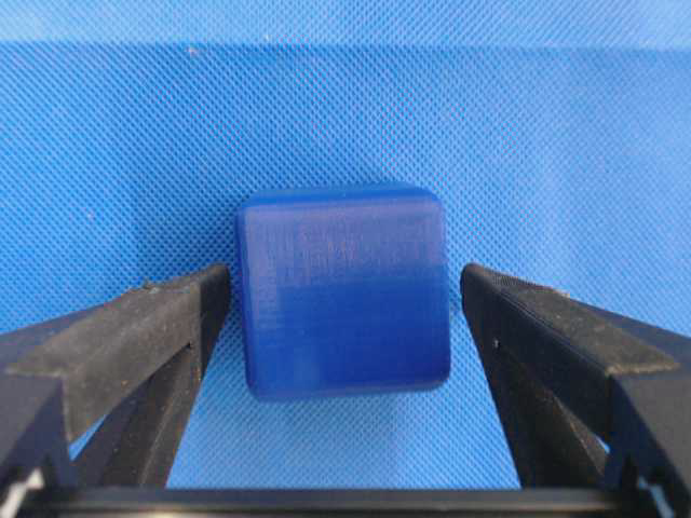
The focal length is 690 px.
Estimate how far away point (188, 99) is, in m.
0.168
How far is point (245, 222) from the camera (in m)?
0.134
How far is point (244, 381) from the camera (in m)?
0.180
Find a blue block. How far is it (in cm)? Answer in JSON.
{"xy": [344, 291], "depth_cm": 13.7}
